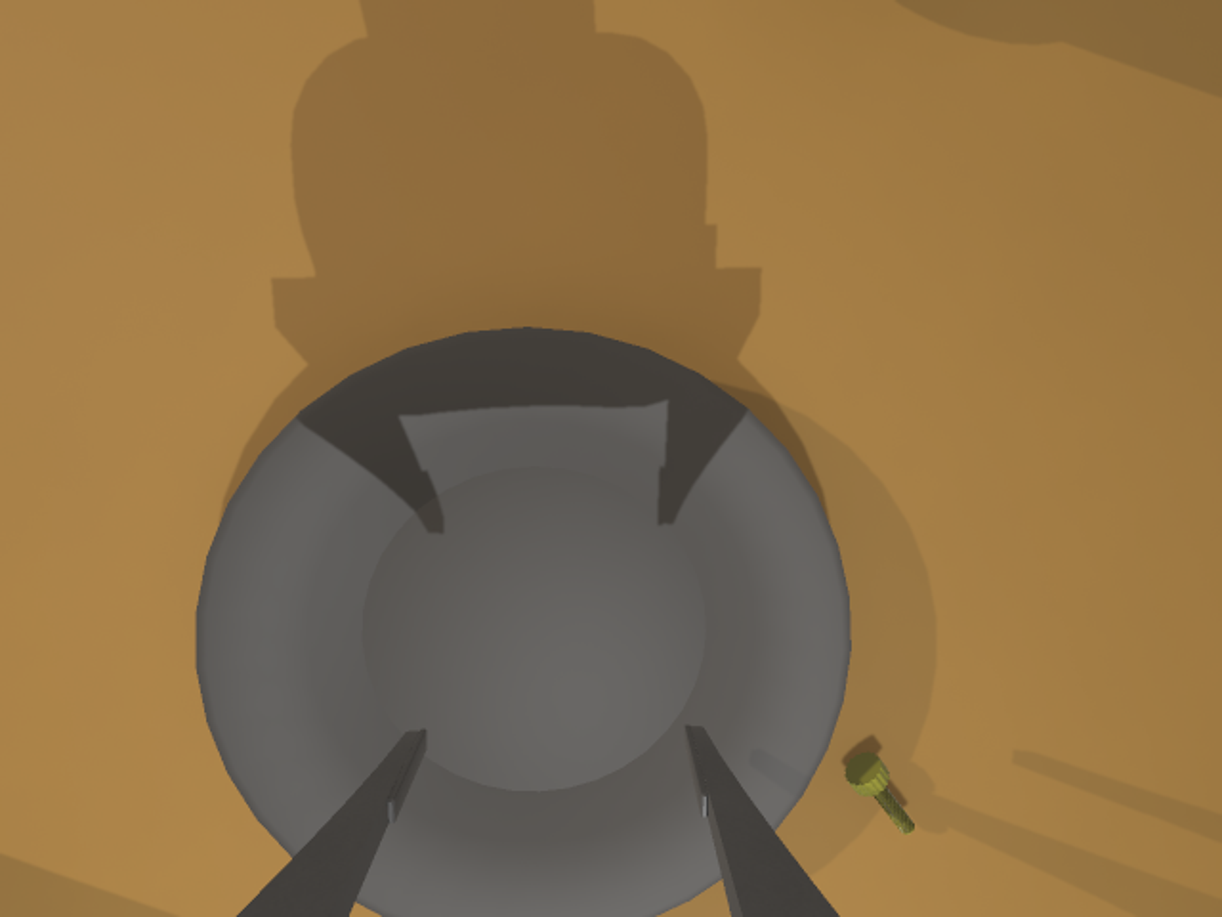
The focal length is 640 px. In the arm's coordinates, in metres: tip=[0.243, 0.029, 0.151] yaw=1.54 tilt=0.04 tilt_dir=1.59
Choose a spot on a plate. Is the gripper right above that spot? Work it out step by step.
Plate: at (524, 621)
Spot straight below the gripper: (560, 629)
Offset right in the picture ≈ -0.012 m
Offset up in the picture ≈ 0.004 m
Picture right, in the arm's axes = (cos(yaw), sin(yaw)) = (cos(1.54), sin(1.54)) = (0.031, 1.000)
Picture up, in the arm's axes = (-sin(yaw), cos(yaw)) = (-1.000, 0.031)
Move = offset right × picture right + offset up × picture up = -0.012 × (0.031, 1.000) + 0.004 × (-1.000, 0.031) = (-0.004, -0.012) m
New position = tip + move = (0.243, 0.029) + (-0.004, -0.012) = (0.239, 0.017) m
Distance to move = √((-0.004)² + (-0.012)²) = 0.013 m
Lined up (within 0.02 m)? 0.013 < 0.02, so yes
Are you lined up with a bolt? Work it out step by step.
Bolt: at (873, 784)
Spot straight below the gripper: (560, 629)
Offset right in the picture ≈ 0.109 m
Offset up in the picture ≈ -0.056 m
Picture right, in the arm's axes = (cos(yaw), sin(yaw)) = (cos(1.54), sin(1.54)) = (0.031, 1.000)
Picture up, in the arm's axes = (-sin(yaw), cos(yaw)) = (-1.000, 0.031)
Move = offset right × picture right + offset up × picture up = 0.109 × (0.031, 1.000) + (-0.056) × (-1.000, 0.031) = (0.059, 0.107) m
New position = tip + move = (0.243, 0.029) + (0.059, 0.107) = (0.302, 0.136) m
Distance to move = √(0.059² + 0.107²) = 0.122 m
Lined up (within 0.02 m)? 0.122 ≥ 0.02, so no
